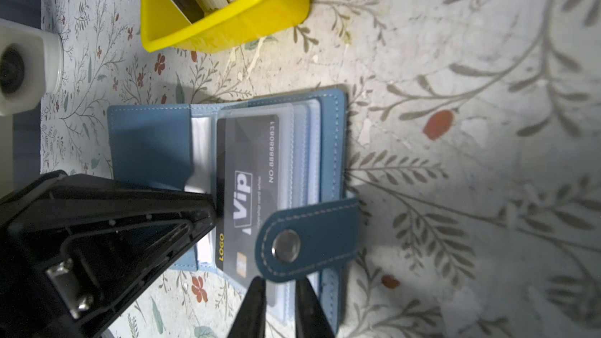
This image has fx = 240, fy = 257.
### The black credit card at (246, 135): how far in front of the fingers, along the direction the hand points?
4.7 cm

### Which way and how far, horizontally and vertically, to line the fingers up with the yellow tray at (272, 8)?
left 0.5 cm, up 9.3 cm

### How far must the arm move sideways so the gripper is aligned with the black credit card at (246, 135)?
left 1.9 cm

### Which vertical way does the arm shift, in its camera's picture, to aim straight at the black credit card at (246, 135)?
up

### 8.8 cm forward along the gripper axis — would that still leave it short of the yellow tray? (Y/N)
N

